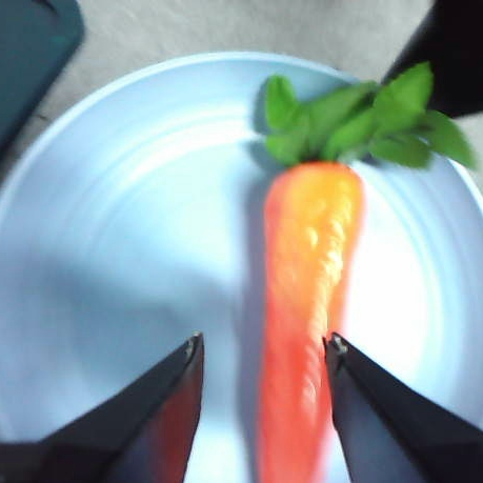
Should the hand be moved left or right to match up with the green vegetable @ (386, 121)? right
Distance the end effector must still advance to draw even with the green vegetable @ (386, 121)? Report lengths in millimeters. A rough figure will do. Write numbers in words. one hundred seventeen millimetres
